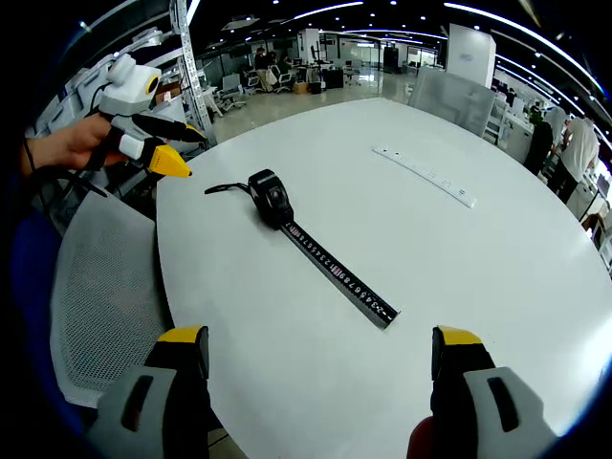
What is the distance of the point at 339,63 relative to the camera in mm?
3964

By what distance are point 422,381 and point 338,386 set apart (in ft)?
0.336

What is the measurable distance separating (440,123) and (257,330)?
945mm

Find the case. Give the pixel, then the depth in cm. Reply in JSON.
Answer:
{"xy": [270, 194], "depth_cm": 30.7}

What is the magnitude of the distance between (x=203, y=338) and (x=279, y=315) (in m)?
0.166

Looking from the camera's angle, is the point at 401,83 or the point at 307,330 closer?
the point at 307,330

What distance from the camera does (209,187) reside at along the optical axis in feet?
1.477

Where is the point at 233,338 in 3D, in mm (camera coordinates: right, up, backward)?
(-105, -136, -228)

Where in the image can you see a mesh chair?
(105,287)

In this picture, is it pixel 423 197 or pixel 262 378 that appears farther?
pixel 423 197

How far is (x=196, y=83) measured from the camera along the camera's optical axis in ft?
2.338

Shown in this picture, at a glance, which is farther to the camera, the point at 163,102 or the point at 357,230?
the point at 163,102

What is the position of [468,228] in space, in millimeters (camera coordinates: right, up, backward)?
(291, 13, -304)

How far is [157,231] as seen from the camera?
0.397m

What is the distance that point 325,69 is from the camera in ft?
11.954

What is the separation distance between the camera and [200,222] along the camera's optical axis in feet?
1.225

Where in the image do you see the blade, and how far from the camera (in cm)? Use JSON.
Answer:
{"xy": [339, 273], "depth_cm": 26.7}

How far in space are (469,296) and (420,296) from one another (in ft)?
0.293

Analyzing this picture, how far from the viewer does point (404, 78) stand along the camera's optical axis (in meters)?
4.135

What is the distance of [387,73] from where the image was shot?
14.309 ft
